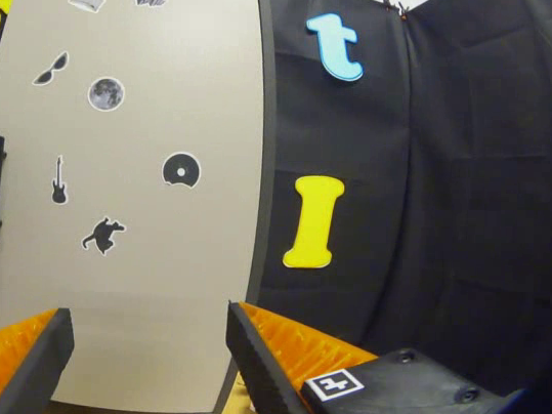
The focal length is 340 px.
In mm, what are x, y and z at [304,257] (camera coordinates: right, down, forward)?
(82, 149, 863)

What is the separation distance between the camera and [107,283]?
0.950ft

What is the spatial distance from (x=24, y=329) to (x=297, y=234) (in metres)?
0.766

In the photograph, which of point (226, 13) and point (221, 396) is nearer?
point (226, 13)

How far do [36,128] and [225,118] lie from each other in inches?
7.72

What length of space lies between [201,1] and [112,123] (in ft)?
0.628

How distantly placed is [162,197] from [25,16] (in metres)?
0.298

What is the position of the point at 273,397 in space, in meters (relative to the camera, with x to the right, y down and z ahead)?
(0.007, 0.069, 0.092)

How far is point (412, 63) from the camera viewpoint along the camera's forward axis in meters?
0.915

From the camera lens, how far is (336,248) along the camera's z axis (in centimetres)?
88.6

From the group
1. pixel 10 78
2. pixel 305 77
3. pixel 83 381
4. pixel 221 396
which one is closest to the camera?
pixel 10 78

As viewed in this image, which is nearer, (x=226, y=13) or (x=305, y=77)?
(x=226, y=13)

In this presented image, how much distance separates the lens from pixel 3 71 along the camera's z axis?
235 millimetres

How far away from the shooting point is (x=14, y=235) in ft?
0.836

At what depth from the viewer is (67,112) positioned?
264 mm

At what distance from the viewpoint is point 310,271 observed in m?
0.873

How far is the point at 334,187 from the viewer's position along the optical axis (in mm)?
866

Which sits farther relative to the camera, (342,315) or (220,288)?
(342,315)

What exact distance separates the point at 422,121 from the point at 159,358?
93.5cm

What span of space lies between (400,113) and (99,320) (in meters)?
0.948

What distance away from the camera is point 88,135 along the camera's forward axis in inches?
10.74

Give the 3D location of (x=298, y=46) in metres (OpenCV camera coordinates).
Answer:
(0.096, -0.477, 0.809)

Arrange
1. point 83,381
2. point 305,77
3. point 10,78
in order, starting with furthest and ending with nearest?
point 305,77 > point 83,381 > point 10,78
